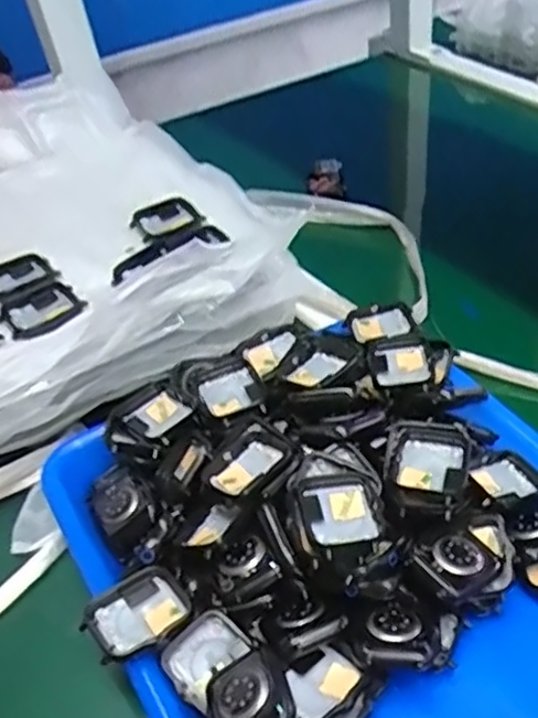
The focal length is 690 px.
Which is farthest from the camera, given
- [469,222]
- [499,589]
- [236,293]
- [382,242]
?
[469,222]

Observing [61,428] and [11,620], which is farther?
[61,428]

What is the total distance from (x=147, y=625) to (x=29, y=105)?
505 millimetres

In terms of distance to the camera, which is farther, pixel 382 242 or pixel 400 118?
pixel 400 118

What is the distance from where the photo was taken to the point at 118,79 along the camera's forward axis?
4.393 feet

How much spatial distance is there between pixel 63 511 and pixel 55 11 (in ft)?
1.593

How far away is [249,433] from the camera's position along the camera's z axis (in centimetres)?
37.9

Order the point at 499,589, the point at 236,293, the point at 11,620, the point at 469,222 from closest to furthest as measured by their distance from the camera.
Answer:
the point at 499,589, the point at 11,620, the point at 236,293, the point at 469,222

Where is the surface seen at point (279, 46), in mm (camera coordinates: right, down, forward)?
(34, -591, 1494)

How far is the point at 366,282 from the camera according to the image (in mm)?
661

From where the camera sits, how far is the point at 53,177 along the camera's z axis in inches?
25.17

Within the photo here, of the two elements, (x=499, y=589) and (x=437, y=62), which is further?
(x=437, y=62)

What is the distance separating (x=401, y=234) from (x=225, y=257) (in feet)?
0.674

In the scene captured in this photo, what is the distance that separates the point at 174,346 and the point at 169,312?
0.083 feet

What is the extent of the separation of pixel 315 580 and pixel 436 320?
4.091 feet

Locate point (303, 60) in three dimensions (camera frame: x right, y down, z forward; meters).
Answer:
(0.084, -0.589, 1.543)

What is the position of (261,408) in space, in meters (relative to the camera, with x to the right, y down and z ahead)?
(-0.003, 0.030, 0.389)

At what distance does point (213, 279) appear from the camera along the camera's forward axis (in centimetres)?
46.5

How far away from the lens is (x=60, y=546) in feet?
1.308

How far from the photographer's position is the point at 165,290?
0.448m

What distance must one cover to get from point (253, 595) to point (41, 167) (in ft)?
1.490

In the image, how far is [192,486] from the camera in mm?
367

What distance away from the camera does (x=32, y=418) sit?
0.443 m
